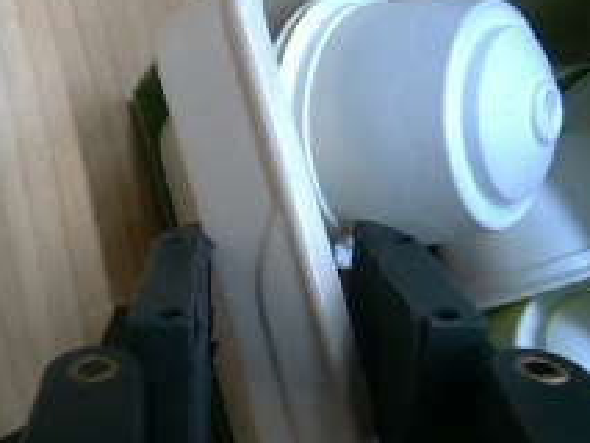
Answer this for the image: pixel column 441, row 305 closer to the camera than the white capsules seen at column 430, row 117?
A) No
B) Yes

B) Yes

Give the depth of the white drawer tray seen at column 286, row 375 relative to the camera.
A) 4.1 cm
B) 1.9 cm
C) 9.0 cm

C) 9.0 cm

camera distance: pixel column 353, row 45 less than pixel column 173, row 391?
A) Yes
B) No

B) No

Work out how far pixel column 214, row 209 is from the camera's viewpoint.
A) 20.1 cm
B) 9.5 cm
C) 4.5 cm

B) 9.5 cm

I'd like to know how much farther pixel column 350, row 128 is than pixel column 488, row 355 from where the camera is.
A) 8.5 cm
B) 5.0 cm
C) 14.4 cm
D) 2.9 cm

D) 2.9 cm

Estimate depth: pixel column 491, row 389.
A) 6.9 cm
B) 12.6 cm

A) 6.9 cm

